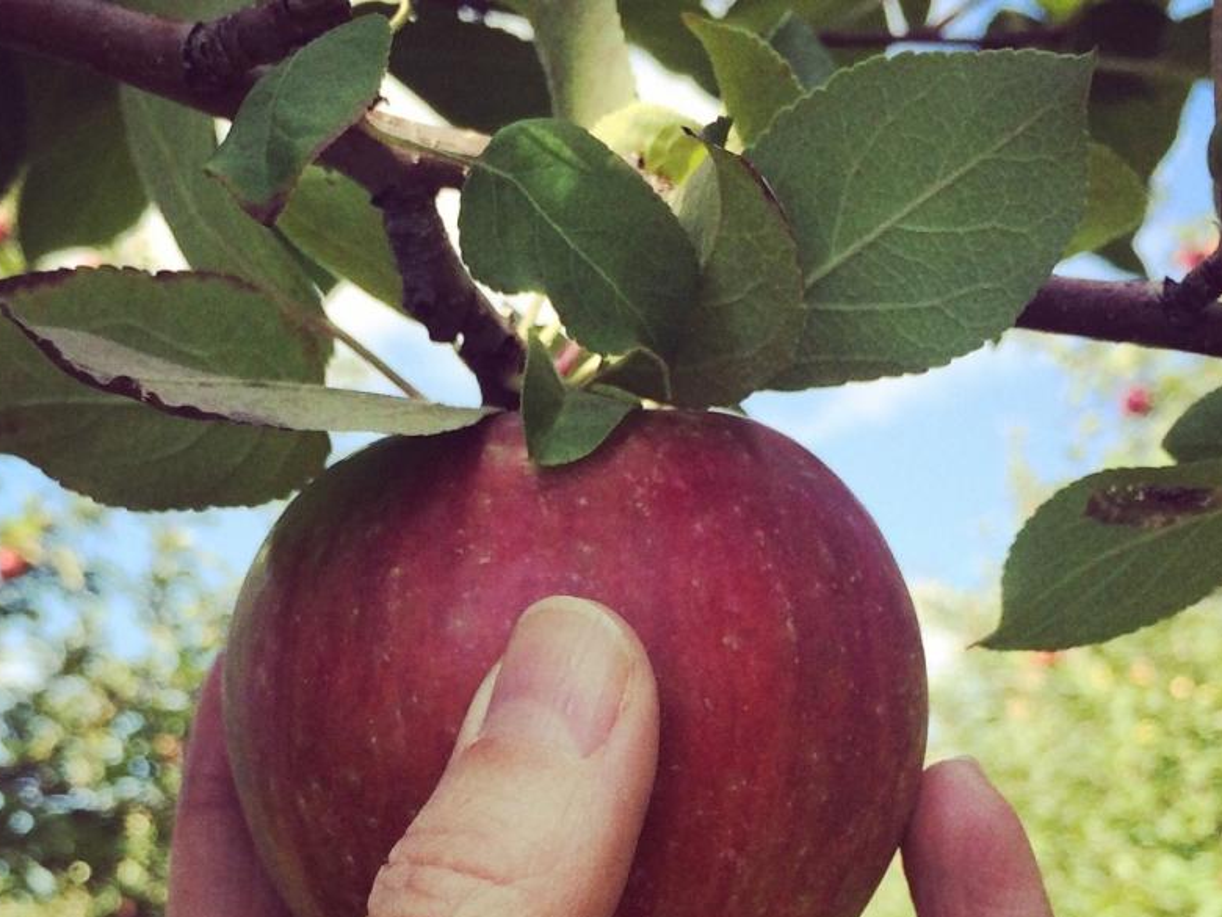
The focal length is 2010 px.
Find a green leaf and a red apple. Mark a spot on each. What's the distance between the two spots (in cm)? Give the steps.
Green leaf: pixel (227, 386), depth ≈ 20.4 cm
Red apple: pixel (716, 649), depth ≈ 21.5 cm
Difference across the image ≈ 5.7 cm
Depth difference = 21.5 - 20.4 = 1.1 cm
Distance = sqrt(difference across the image^2 + depth difference^2) = sqrt(5.7^2 + 1.1^2) = 5.8 cm
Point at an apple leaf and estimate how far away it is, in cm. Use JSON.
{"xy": [102, 424], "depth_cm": 23.3}
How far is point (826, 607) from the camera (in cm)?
22.2
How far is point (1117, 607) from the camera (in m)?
0.25
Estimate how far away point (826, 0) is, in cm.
30.6
